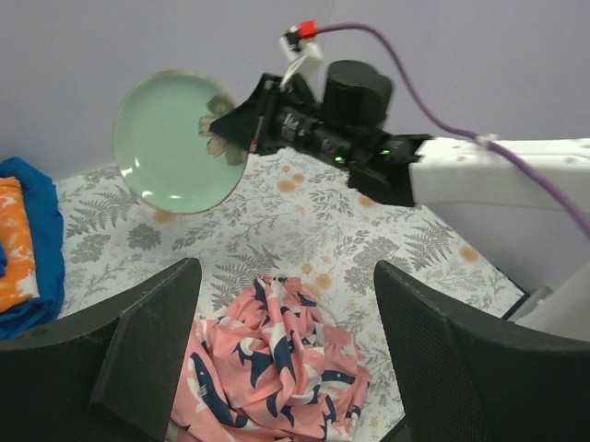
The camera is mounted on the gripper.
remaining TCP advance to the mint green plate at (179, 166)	31.9 centimetres.
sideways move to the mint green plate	15.8 centimetres to the left.
